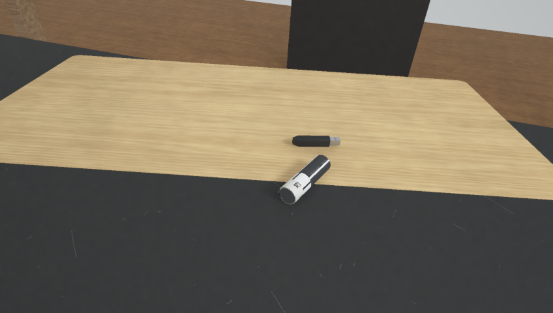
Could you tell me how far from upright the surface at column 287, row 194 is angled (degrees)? ~0°
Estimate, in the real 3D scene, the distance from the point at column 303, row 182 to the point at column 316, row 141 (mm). ~85 mm
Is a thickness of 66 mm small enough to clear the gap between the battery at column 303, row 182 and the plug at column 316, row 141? no
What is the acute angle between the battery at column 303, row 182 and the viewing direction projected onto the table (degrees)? ~33°
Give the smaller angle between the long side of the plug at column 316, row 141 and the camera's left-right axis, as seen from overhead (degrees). ~3°
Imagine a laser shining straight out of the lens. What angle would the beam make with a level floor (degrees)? ~35°
